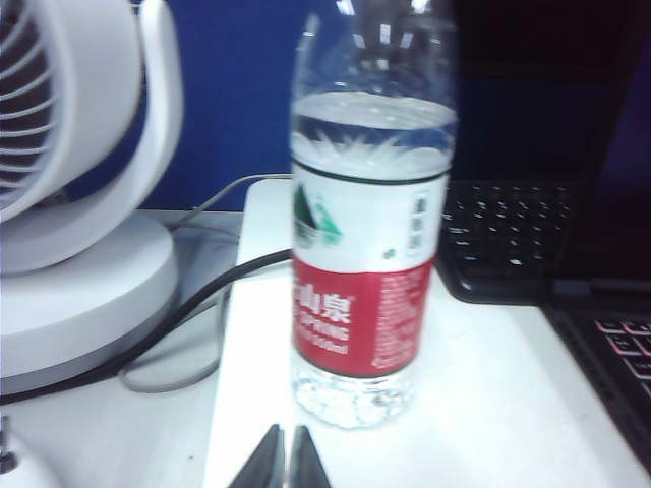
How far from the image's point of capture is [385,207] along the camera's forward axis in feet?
0.542

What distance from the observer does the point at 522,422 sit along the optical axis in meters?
0.236

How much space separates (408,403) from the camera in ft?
0.795

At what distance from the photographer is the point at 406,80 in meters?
0.153

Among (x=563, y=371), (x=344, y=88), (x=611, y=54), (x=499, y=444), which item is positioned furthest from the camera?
(x=611, y=54)

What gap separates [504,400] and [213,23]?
0.412 meters

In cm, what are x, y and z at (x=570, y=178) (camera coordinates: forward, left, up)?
(55.0, -27.9, 7.9)

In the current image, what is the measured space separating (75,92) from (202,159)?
0.891 ft

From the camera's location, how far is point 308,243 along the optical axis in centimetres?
18.2

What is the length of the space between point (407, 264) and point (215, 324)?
0.223m

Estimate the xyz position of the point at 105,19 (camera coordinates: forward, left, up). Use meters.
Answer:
(0.260, 0.128, 0.127)

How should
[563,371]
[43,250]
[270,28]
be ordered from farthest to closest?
[270,28] > [43,250] > [563,371]

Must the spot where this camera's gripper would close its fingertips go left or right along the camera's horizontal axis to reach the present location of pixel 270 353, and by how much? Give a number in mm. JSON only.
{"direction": "left", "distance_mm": 28}

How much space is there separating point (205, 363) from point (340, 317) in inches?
6.82

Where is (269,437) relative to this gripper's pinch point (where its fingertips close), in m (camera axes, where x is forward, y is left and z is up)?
(-0.006, 0.003, 0.001)

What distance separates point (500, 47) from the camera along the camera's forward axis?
1.199 ft

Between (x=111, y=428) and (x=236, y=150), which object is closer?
(x=111, y=428)

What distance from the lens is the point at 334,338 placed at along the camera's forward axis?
19.7 centimetres

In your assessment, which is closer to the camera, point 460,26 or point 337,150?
point 337,150

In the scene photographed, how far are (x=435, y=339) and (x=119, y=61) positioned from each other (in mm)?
255

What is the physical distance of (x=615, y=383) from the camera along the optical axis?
0.242m

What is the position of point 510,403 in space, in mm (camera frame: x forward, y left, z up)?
(247, -94, -84)

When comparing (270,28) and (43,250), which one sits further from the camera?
(270,28)

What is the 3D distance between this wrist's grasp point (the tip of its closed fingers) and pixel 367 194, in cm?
9.1

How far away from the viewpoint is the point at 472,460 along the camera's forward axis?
0.215 metres

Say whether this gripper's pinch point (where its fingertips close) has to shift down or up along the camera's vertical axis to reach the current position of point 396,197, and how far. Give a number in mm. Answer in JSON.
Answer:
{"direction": "up", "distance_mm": 55}

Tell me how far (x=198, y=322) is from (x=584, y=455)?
0.268 m
